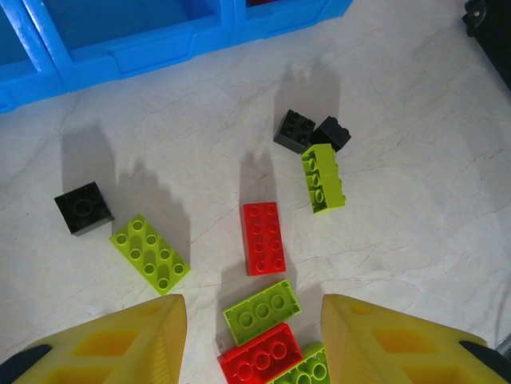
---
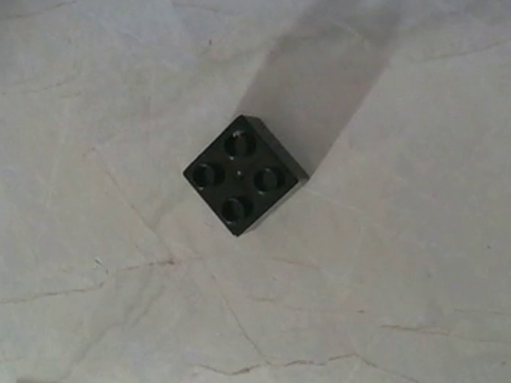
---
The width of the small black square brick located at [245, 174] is 3.4 centimetres.
